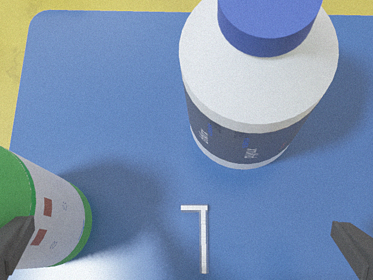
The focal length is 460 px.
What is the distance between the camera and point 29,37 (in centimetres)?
27.5

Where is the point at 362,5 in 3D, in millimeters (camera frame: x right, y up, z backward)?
(100, 77, -269)

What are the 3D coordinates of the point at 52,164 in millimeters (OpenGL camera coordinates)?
(-75, -14, -255)

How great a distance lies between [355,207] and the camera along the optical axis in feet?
0.789

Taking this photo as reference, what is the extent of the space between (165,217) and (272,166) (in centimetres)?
6.3

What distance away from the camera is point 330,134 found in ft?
0.823

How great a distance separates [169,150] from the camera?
253 mm

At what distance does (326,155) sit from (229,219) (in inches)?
2.42

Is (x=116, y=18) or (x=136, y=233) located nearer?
(x=136, y=233)

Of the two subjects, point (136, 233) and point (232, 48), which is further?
point (136, 233)

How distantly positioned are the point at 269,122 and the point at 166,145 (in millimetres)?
99

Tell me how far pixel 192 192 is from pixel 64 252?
0.240 ft

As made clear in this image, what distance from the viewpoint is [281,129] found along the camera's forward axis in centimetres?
17.6

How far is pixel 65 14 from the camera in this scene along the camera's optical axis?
0.277 metres

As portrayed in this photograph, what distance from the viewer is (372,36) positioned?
0.263 metres

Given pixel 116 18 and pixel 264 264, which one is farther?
pixel 116 18

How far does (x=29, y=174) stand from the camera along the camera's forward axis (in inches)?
6.58

